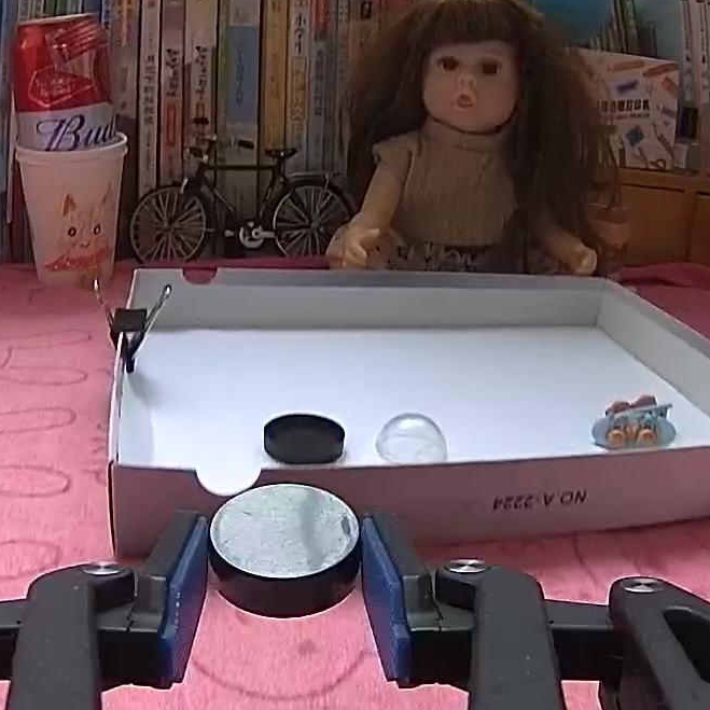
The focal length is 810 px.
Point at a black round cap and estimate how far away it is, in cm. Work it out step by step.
Location: (297, 440)
Edge pixels: (263, 439), (344, 439)
Span in pixels = 344 − 263 = 81 px
Actual span ≈ 3.4 cm
Distance from the camera = focal length × actual span ÷ span in pixels = 810 × 3.4 ÷ 81 = 34.0 cm
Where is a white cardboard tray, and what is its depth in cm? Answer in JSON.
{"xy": [513, 366], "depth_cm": 44.1}
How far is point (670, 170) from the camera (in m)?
0.642
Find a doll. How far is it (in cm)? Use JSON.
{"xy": [477, 143], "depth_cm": 53.5}
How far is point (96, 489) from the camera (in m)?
0.301
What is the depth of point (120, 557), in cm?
26.2
